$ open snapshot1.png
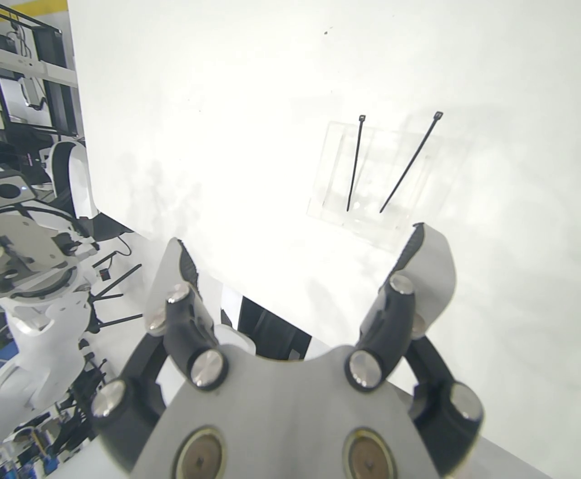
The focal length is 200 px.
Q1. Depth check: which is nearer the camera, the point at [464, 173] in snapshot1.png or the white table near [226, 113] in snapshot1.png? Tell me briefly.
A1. The point at [464, 173] in snapshot1.png sits closer.

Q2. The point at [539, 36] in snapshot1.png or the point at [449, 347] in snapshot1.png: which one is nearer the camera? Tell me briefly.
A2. I'd say the point at [539, 36] in snapshot1.png.

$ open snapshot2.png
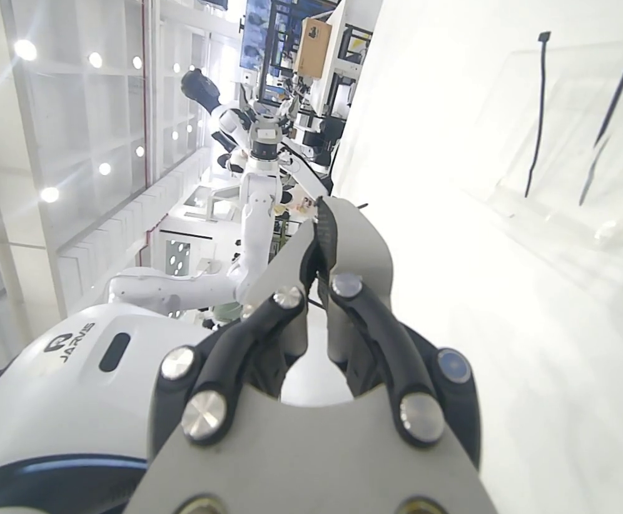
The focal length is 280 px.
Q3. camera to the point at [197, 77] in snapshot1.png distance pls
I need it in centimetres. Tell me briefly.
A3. Maybe 28.9 centimetres.

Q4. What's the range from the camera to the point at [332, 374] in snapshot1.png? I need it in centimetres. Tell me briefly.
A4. I'd estimate 6.4 centimetres.

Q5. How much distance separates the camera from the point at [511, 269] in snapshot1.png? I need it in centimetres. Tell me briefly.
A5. 18.0 centimetres from the camera.

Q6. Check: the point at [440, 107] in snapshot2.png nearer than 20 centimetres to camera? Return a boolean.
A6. false

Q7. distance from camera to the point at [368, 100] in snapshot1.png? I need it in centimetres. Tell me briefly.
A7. The point at [368, 100] in snapshot1.png sits about 20.5 centimetres away.

